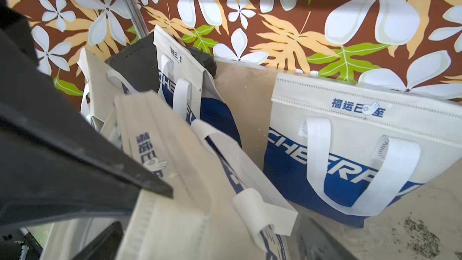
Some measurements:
Input: How far into the scene is the bag at x=360, y=142, counting from the camera? [cm]
Output: 22.4 centimetres
Input: Robot, how far are your fingertips from the white handle strap at x=403, y=155? [cm]
Output: 22.3 centimetres
Input: Relative to the hand, does the bag at x=360, y=142 fall on the left or right?
Output: right
